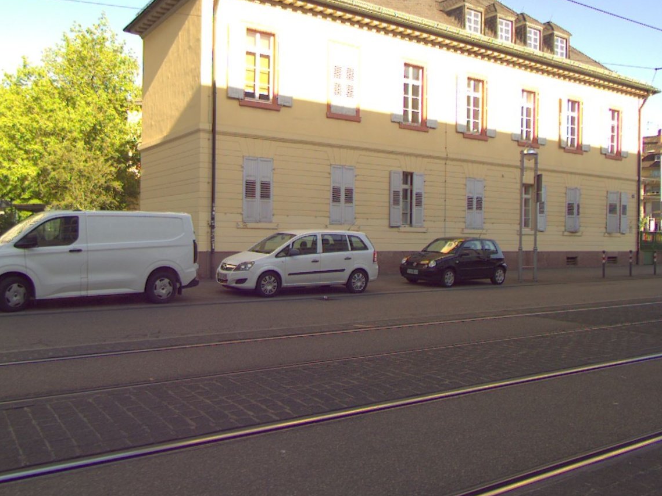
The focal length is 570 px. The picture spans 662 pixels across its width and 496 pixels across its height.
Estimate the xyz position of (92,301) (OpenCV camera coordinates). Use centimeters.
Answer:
(-483, 106, 1111)

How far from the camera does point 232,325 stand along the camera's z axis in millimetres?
8554

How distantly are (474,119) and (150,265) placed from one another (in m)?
17.4

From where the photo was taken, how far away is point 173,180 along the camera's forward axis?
1840cm

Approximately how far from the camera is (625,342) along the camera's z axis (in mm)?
8080

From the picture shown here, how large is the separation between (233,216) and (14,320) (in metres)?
9.71

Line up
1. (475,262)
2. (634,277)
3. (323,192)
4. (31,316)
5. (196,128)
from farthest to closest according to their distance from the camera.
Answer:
(634,277) → (323,192) → (475,262) → (196,128) → (31,316)

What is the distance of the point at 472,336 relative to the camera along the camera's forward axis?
26.3 feet

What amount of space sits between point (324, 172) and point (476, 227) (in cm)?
819

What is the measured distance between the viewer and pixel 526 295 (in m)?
14.9

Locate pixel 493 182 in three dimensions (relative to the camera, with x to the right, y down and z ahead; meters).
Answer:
(6.82, -2.73, 25.75)

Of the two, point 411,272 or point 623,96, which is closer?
point 411,272

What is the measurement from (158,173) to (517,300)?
1224 cm

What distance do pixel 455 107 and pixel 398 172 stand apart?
4.11 m

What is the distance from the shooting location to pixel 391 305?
12148 mm

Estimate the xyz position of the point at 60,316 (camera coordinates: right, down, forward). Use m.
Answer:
(-4.56, 1.13, 9.16)

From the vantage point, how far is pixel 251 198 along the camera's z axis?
18.2 meters

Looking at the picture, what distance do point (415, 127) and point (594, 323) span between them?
14442mm

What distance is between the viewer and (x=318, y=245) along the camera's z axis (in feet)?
48.9

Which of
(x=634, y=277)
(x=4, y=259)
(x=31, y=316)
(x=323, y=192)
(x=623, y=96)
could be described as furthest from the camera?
(x=623, y=96)

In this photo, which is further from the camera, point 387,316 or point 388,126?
point 388,126

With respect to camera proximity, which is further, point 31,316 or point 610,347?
point 31,316

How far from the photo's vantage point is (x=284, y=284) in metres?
15.4
